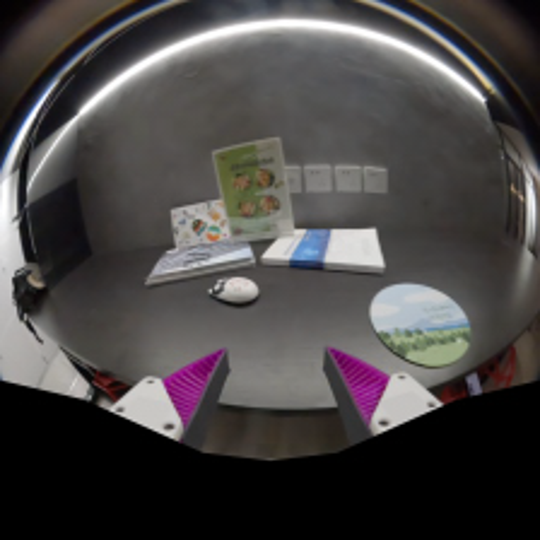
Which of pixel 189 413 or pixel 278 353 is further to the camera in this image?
pixel 278 353

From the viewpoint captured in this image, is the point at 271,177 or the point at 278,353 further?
the point at 271,177

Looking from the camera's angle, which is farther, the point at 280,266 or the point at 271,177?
the point at 271,177

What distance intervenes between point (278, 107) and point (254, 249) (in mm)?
492

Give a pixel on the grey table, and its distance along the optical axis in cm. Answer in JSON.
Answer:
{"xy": [266, 338], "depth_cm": 30.9}

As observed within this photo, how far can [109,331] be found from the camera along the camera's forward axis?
32.9 centimetres

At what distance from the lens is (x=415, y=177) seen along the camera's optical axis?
0.584m

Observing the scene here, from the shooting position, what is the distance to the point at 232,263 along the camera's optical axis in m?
0.525

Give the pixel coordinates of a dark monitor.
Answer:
[54,230]

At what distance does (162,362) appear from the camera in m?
0.267

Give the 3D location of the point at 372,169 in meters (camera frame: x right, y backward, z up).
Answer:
(0.348, -0.601, 0.339)

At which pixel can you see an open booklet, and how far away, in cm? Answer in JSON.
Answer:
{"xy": [198, 256], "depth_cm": 60.1}

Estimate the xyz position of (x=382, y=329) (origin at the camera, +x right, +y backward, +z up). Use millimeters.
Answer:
(174, -287, -93)

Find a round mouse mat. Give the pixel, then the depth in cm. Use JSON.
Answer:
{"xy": [423, 321], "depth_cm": 27.8}

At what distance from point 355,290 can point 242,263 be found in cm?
28.0

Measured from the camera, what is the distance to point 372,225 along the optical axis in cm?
69.1

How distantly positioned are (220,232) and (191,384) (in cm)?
65.8

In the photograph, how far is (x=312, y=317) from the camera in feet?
1.125

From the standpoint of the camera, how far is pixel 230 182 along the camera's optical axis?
0.605 meters

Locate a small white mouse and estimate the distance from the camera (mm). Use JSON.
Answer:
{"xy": [235, 290], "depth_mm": 386}

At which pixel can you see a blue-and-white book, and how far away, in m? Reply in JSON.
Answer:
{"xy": [324, 249], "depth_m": 0.532}

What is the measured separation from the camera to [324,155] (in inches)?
23.81

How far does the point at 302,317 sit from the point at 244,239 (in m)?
0.407
